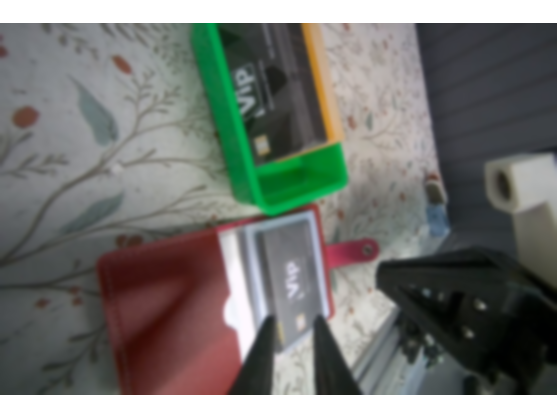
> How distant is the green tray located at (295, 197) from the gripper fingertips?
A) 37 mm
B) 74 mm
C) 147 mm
B
